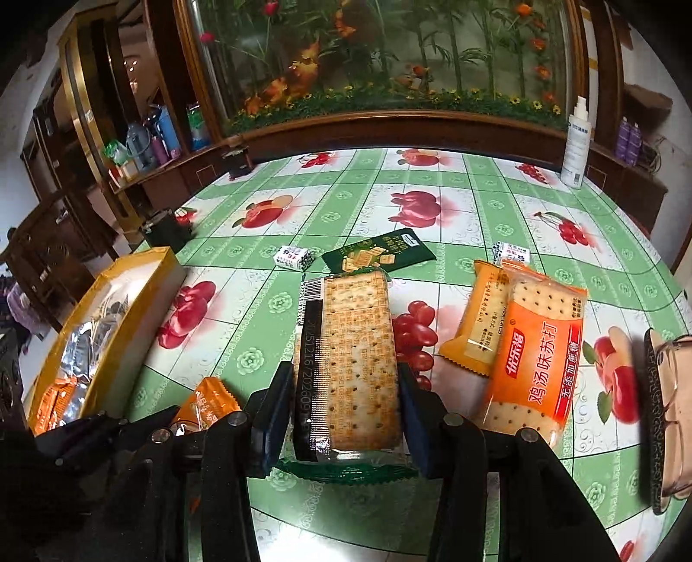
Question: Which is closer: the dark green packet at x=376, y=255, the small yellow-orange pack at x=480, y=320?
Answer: The small yellow-orange pack

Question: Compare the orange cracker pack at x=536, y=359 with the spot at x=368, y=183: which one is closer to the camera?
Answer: The orange cracker pack at x=536, y=359

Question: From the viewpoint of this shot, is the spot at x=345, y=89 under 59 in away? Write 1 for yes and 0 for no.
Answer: 1

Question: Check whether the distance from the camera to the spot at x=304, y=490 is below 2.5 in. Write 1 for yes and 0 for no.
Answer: 0

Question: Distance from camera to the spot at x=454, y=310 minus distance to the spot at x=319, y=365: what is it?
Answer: About 3.0 in

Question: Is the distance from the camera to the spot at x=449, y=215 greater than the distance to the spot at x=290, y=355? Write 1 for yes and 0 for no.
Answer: 1

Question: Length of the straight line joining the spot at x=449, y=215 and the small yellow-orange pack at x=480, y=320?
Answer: About 6.5 in

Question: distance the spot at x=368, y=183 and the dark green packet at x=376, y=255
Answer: About 7.4 in

